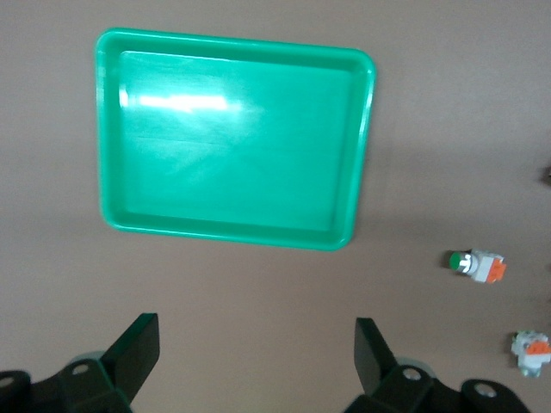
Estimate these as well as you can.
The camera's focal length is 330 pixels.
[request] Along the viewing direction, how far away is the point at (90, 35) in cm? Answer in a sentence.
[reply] It's about 41.3 cm away.
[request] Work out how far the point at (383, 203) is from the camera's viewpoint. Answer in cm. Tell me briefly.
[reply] Depth: 45.9 cm.
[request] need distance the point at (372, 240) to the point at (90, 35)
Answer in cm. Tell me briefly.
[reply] roughly 45.4 cm
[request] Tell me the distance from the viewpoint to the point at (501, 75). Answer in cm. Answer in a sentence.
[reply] I'd say 41.6 cm.
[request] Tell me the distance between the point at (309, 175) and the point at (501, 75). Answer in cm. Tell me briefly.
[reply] Estimated: 27.1 cm.
